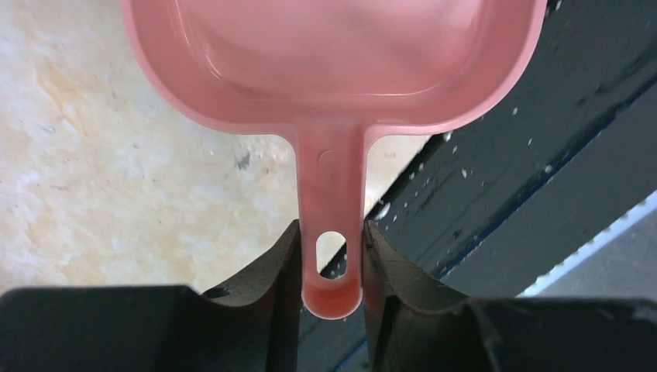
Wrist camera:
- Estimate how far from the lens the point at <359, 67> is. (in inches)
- ~5.4 in
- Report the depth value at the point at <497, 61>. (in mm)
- ~122 mm
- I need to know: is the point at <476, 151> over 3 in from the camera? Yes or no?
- yes
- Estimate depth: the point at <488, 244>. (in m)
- ~0.203 m
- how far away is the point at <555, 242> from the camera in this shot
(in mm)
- ~201 mm
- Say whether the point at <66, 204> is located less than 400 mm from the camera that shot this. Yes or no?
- yes
